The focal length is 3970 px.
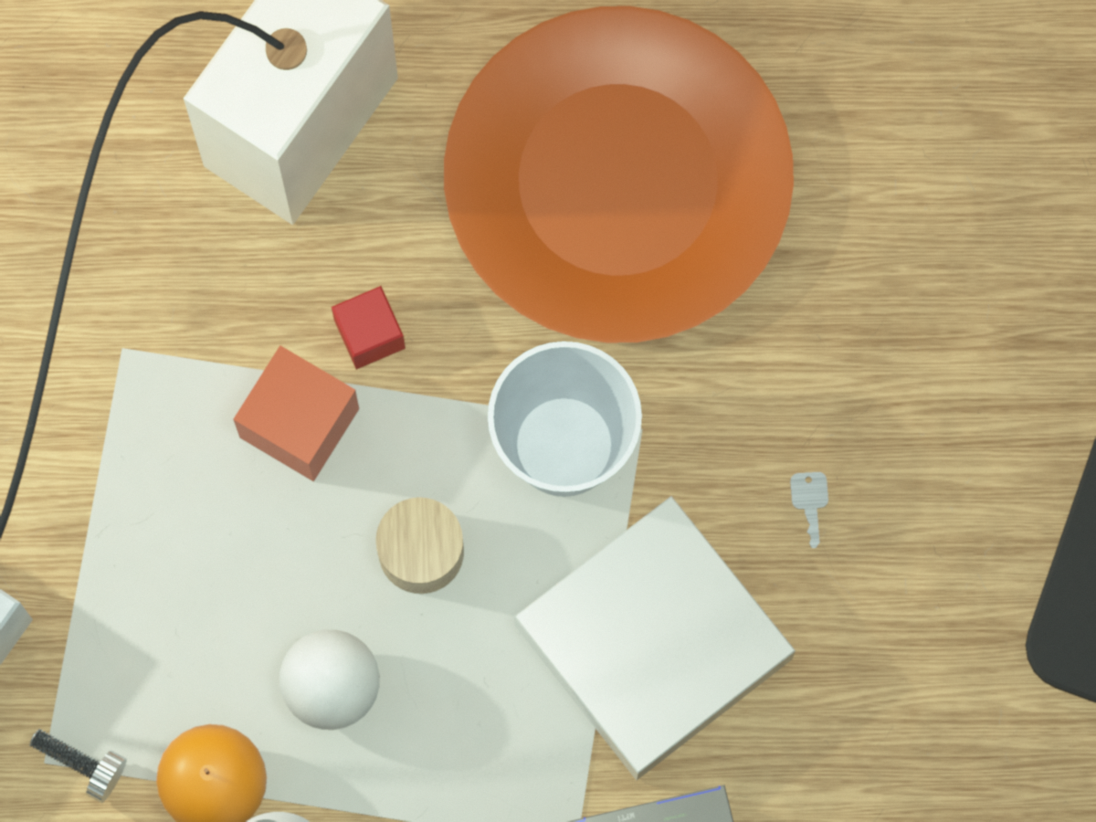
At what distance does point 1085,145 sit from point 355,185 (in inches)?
16.97

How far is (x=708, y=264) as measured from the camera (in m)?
2.317

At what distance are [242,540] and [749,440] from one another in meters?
0.299

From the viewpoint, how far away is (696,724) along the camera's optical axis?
223.3 cm

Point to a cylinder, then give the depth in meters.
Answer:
(420, 545), 2.252 meters

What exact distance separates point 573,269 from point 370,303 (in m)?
0.124

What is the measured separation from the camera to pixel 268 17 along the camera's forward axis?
7.263ft

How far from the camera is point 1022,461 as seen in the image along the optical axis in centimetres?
230.2

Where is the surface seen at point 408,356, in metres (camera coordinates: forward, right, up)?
(2.315, -0.081, 0.032)

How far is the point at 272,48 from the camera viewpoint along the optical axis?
2204 mm

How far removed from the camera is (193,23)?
236.0cm

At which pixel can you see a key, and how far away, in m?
(810, 500), 2.293 m

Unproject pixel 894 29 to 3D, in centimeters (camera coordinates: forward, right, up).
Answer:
(235.9, 20.6, 22.7)

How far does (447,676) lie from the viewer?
2.272m

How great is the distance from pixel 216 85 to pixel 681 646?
0.409m

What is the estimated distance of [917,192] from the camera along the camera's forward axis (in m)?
2.337
